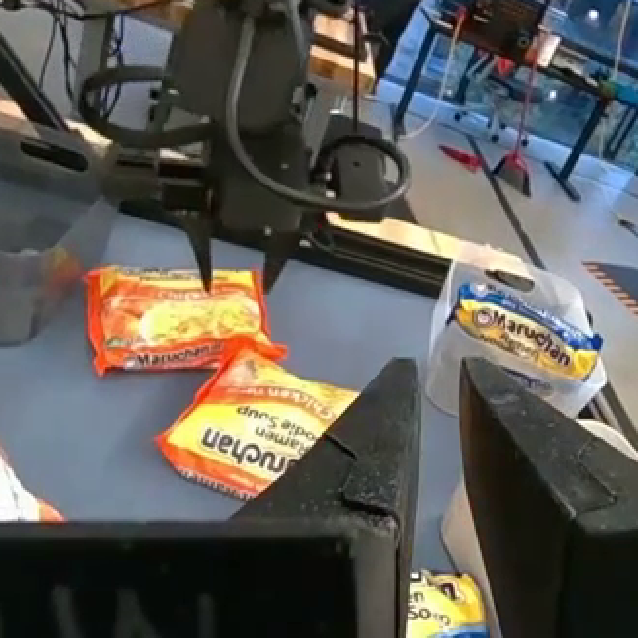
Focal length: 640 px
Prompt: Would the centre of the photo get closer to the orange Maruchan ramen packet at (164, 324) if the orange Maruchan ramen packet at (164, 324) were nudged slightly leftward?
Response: No.

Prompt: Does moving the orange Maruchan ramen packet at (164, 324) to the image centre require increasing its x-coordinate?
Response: Yes.

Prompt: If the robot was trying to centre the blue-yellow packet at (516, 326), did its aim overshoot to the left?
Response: Yes.

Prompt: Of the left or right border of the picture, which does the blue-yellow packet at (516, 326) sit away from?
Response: Left.

